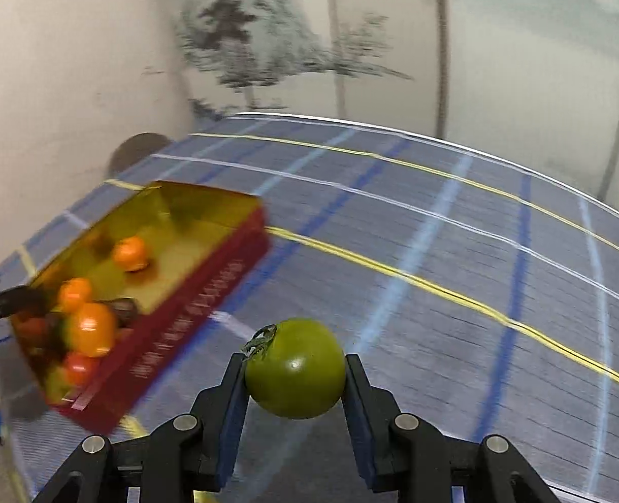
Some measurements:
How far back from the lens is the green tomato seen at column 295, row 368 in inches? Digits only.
3.7
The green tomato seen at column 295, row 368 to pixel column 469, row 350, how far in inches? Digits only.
6.2
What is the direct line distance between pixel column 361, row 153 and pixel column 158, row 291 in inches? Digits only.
13.6
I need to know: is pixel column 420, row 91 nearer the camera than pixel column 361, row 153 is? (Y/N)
N
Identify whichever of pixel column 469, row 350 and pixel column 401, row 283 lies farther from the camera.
pixel column 401, row 283
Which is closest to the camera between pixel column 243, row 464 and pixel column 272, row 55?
pixel column 243, row 464
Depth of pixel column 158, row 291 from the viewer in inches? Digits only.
10.4
